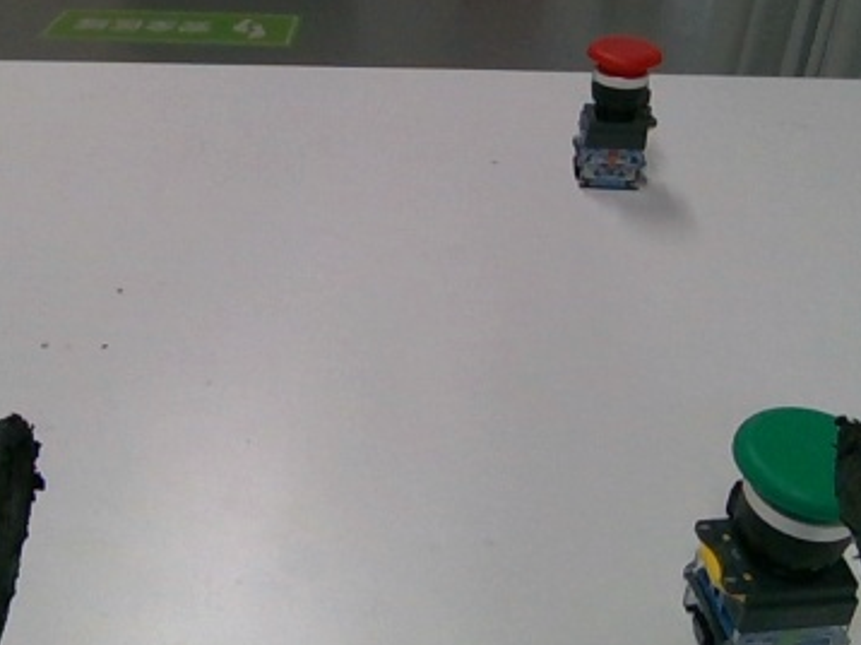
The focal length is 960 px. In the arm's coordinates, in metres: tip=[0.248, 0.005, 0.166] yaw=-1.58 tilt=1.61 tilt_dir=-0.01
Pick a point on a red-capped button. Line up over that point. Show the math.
Red-capped button: at (616, 116)
Where the gripper would land: below the picture
Gap right in the picture ~ 0.128 m
Gap up in the picture ~ 0.390 m
Picture right, in the arm's axes = (cos(yaw), sin(yaw)) = (cos(-1.58), sin(-1.58)) = (-0.009, -1.000)
Picture up, in the arm's axes = (-sin(yaw), cos(yaw)) = (1.000, -0.009)
Move = gap right * picture right + gap up * picture up = 0.128 * (-0.009, -1.000) + 0.390 * (1.000, -0.009) = (0.389, -0.132) m
Goal = tip + move = (0.248, 0.005) + (0.389, -0.132) = (0.637, -0.127) m
Length of the move = sqrt(0.389**2 + (-0.132)**2) = 0.411 m
Lined up before moving (within 0.02 m)? 0.411 >= 0.02, so no
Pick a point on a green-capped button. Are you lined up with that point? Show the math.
Green-capped button: at (782, 542)
Where the gripper would land: below the picture
Gap right in the picture ~ 0.098 m
Gap up in the picture ~ 0.097 m
Picture right, in the arm's axes = (cos(yaw), sin(yaw)) = (cos(-1.58), sin(-1.58)) = (-0.009, -1.000)
Picture up, in the arm's axes = (-sin(yaw), cos(yaw)) = (1.000, -0.009)
Move = gap right * picture right + gap up * picture up = 0.098 * (-0.009, -1.000) + 0.097 * (1.000, -0.009) = (0.096, -0.099) m
Goal = tip + move = (0.248, 0.005) + (0.096, -0.099) = (0.344, -0.094) m
Length of the move = sqrt(0.096**2 + (-0.099)**2) = 0.138 m
Lined up (within 0.02 m)? 0.138 >= 0.02, so no
